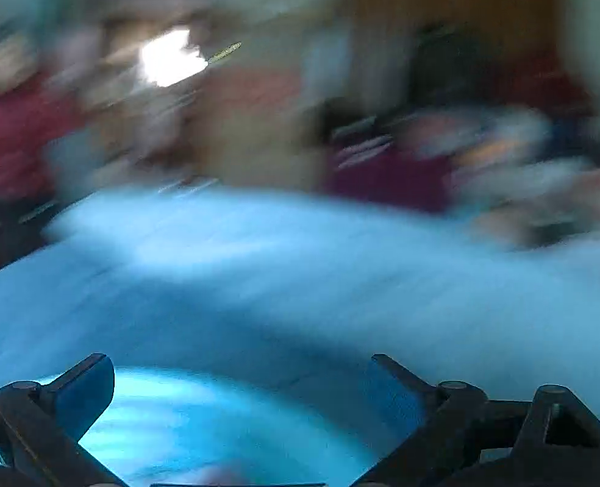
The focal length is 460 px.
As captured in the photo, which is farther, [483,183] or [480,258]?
[483,183]

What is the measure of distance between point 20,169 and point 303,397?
1.281 m

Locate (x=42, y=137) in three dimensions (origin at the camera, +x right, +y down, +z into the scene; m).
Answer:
(-0.864, -0.371, 1.341)

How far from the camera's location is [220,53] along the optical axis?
1.701 metres

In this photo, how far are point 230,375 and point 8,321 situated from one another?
39.5cm

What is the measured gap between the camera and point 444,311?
2.295 ft

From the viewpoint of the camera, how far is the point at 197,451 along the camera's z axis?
1.335 feet

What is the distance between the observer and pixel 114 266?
964mm

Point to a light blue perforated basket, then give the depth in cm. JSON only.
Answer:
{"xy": [232, 419], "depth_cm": 40.9}

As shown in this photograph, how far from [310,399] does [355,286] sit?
0.205 meters

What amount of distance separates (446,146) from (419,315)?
1.173 meters

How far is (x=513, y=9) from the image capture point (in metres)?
1.880

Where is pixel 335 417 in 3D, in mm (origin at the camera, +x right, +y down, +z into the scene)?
(53, 238, 592)

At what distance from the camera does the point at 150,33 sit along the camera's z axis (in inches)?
101.04

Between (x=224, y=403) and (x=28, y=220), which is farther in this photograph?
(x=28, y=220)

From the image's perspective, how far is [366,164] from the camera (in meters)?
1.692

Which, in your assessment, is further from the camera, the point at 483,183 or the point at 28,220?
the point at 483,183

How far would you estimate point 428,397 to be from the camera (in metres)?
0.104
